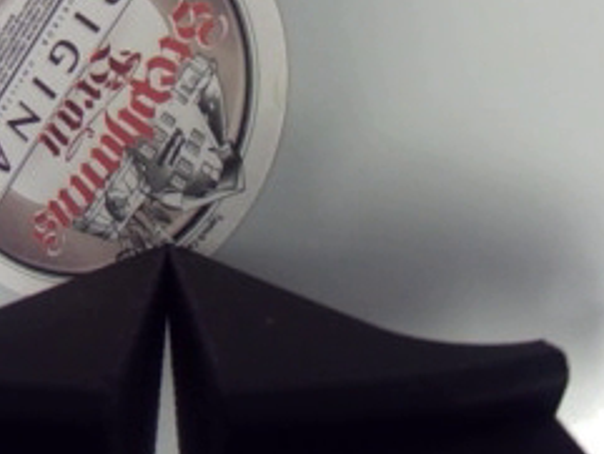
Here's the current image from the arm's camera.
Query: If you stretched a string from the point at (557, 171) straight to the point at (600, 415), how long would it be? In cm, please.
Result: 5.1 cm
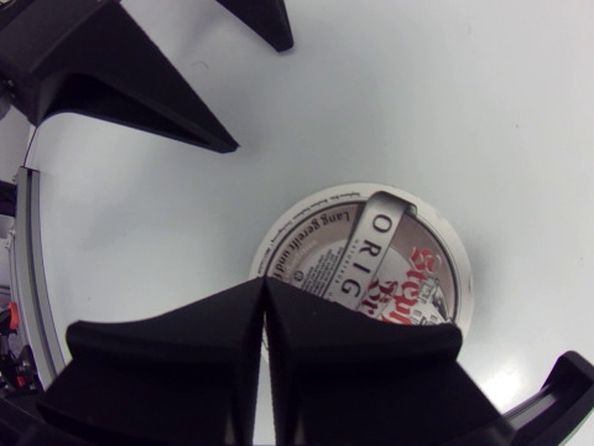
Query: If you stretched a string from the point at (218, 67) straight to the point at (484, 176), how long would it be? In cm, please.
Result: 17.2 cm
